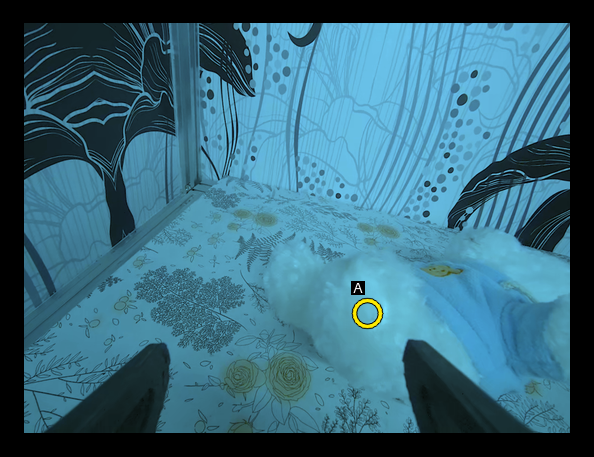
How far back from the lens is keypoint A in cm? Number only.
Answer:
12.8
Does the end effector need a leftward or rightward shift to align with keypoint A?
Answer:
right
